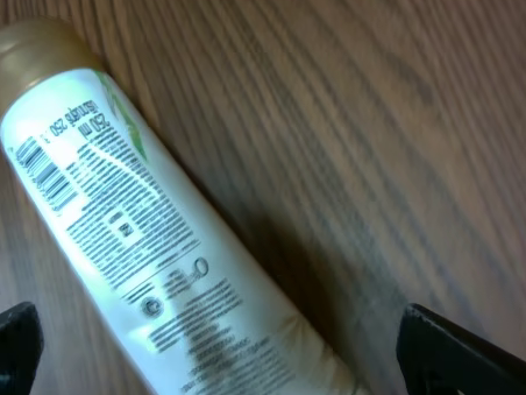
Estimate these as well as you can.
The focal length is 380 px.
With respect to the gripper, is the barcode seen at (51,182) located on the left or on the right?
Left.
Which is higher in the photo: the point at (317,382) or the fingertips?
The fingertips.
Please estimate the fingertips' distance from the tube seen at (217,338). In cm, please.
3.5 centimetres.
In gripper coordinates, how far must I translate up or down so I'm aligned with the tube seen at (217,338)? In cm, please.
Down 2.7 centimetres.
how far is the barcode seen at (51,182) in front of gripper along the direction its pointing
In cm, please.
4.7 centimetres.
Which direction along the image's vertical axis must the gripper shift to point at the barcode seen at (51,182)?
Up.
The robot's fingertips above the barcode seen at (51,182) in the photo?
No.
